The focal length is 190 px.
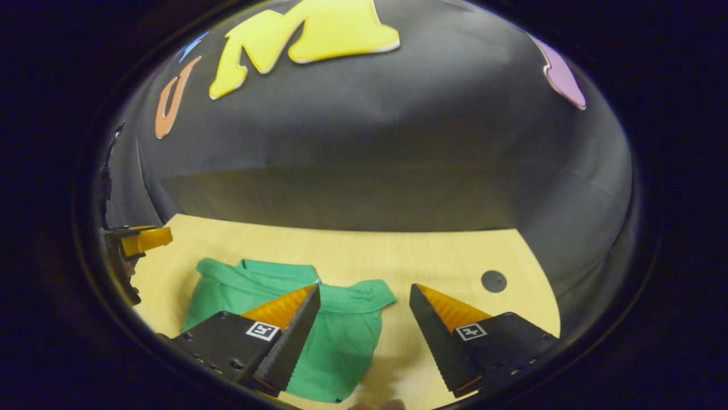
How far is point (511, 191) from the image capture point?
25.2 cm

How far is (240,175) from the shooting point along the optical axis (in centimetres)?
27.4

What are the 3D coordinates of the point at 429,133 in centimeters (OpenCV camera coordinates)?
(8.1, -10.8, 19.9)

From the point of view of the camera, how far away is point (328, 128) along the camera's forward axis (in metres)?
0.207

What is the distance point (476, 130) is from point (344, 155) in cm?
18.4

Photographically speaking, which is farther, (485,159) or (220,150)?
(220,150)

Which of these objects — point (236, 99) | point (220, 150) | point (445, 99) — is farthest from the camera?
point (220, 150)

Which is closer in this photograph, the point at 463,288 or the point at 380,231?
the point at 463,288

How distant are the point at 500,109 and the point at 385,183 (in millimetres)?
215

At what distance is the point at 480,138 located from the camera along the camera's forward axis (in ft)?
0.624

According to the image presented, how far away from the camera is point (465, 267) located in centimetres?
27.5

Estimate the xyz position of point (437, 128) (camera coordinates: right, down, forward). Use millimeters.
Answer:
(89, -114, 192)

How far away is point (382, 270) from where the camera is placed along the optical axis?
11.41 inches

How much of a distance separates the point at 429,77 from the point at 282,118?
0.198 metres

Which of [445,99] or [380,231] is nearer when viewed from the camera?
[445,99]

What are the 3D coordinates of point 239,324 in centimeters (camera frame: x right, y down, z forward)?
(-6.5, 6.7, 5.8)

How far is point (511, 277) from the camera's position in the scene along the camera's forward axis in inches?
9.22

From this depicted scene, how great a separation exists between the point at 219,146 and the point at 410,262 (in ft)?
1.401

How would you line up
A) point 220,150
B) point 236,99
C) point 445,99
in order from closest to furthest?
point 445,99
point 236,99
point 220,150

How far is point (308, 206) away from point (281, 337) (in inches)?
11.11

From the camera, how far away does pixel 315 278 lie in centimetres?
27.1

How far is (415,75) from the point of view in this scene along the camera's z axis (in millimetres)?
148

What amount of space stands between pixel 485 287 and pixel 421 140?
28.1 centimetres
